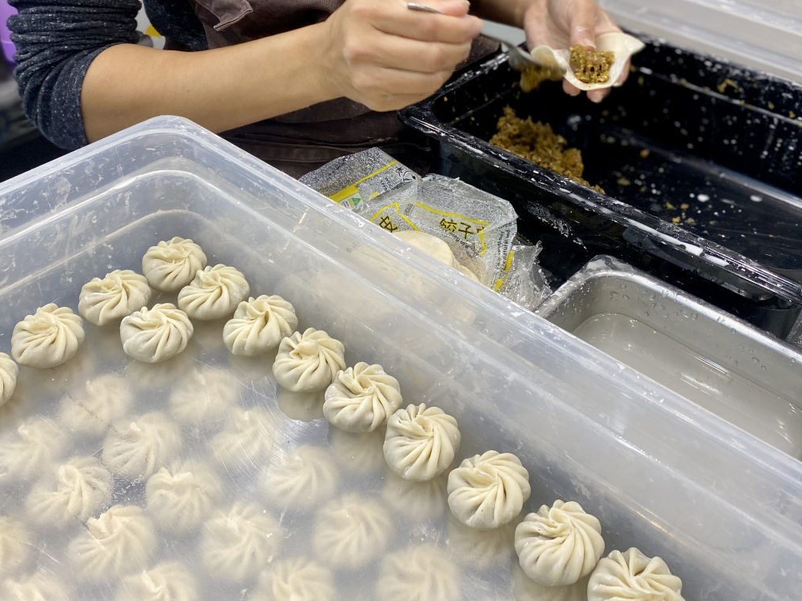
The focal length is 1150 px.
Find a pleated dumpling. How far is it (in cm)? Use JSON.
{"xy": [558, 543], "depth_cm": 56.6}
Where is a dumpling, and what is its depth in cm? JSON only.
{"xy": [113, 544], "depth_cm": 58.7}
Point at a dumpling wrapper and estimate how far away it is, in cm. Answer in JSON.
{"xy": [601, 44], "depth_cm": 84.3}
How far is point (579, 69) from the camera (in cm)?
80.9
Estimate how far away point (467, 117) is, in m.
0.844
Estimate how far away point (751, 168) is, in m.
0.908
